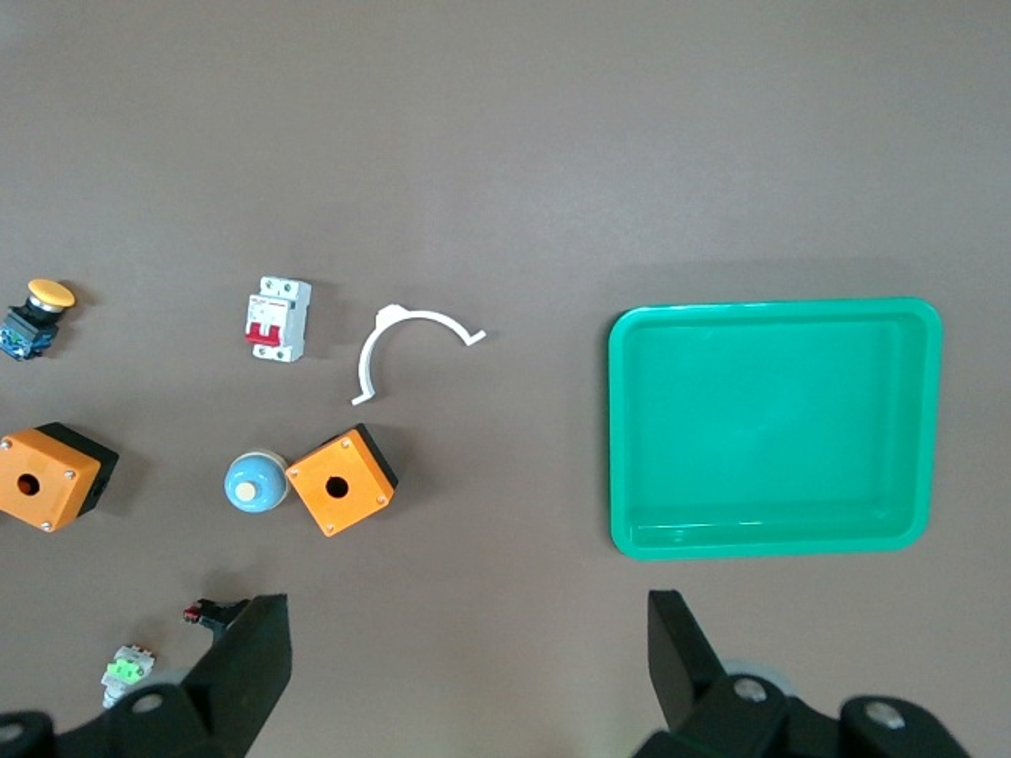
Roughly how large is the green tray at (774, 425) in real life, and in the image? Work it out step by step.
True size: about 33.4 cm
Edge pixels: (610, 434), (934, 424)
Apparent size = sqrt((934 - 610)^2 + (434 - 424)^2) = 324 px
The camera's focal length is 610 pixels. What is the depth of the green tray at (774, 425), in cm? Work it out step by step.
Distance from the camera = focal length * true size / apparent size = 610 * 33.4 / 324 = 62.9 cm
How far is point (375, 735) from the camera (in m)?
0.700
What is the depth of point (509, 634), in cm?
68.0
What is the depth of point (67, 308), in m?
0.610
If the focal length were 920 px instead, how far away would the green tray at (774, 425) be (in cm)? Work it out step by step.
Distance from the camera = focal length * true size / apparent size = 920 * 33.4 / 324 = 94.8 cm
